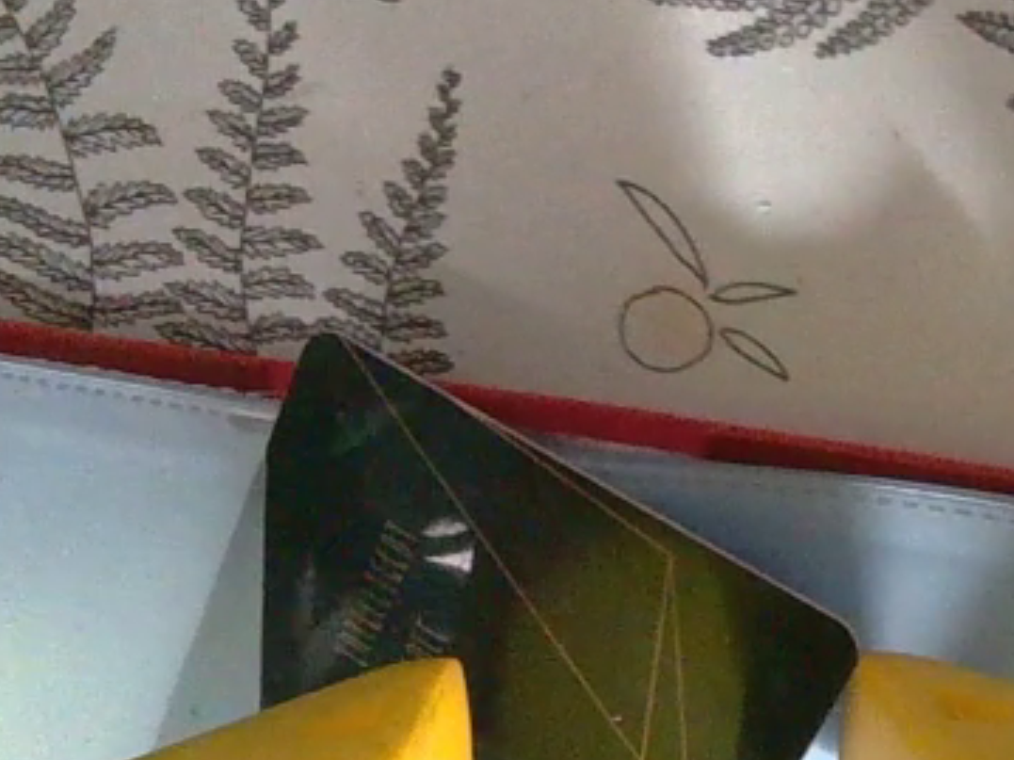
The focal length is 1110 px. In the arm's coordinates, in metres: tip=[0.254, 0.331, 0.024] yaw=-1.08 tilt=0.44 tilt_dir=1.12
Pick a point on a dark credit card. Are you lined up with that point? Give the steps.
Dark credit card: at (538, 591)
Going straight down, the gripper lands at: (657, 713)
Offset right in the picture ~ -0.010 m
Offset up in the picture ~ 0.011 m
Picture right, in the arm's axes = (cos(yaw), sin(yaw)) = (cos(-1.08), sin(-1.08)) = (0.471, -0.882)
Picture up, in the arm's axes = (-sin(yaw), cos(yaw)) = (0.882, 0.471)
Move = offset right * picture right + offset up * picture up = -0.010 * (0.471, -0.882) + 0.011 * (0.882, 0.471) = (0.005, 0.014) m
Target = tip + move = (0.254, 0.331) + (0.005, 0.014) = (0.259, 0.345) m
Distance to move = sqrt(0.005**2 + 0.014**2) = 0.015 m
Lined up (within 0.02 m)? 0.015 < 0.02, so yes
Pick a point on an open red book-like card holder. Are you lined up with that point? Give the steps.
Open red book-like card holder: at (15, 577)
Going straight down, the gripper lands at: (657, 713)
Offset right in the picture ~ -0.069 m
Offset up in the picture ~ 0.006 m
Picture right, in the arm's axes = (cos(yaw), sin(yaw)) = (cos(-1.08), sin(-1.08)) = (0.471, -0.882)
Picture up, in the arm's axes = (-sin(yaw), cos(yaw)) = (0.882, 0.471)
Move = offset right * picture right + offset up * picture up = -0.069 * (0.471, -0.882) + 0.006 * (0.882, 0.471) = (-0.027, 0.064) m
Target = tip + move = (0.254, 0.331) + (-0.027, 0.064) = (0.227, 0.395) m
Distance to move = sqrt((-0.027)**2 + 0.064**2) = 0.069 m
Lined up (within 0.02 m)? 0.069 >= 0.02, so no
